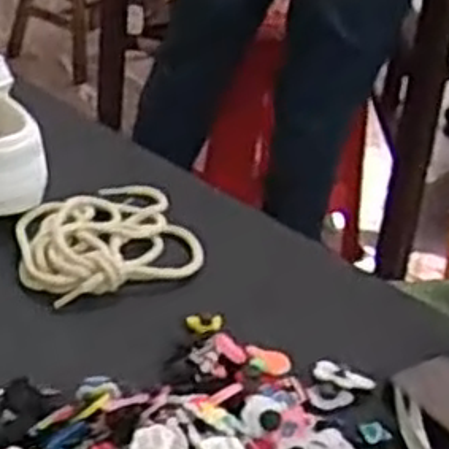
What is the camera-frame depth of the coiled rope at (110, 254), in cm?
70.8
